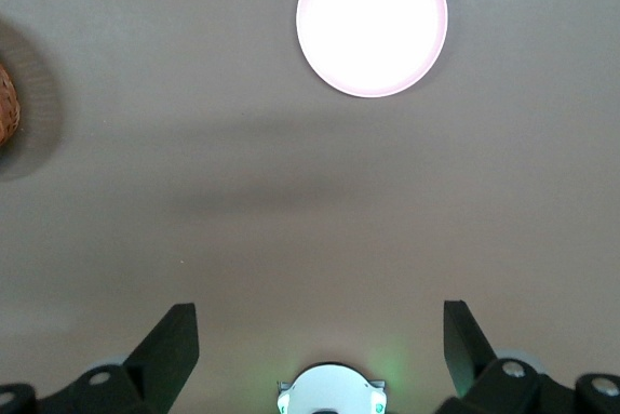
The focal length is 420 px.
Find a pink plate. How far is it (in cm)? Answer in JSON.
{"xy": [371, 19], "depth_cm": 55.3}
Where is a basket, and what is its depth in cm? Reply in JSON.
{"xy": [8, 94], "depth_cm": 57.9}
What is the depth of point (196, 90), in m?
0.596
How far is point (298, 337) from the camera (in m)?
0.695
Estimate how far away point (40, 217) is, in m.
0.658
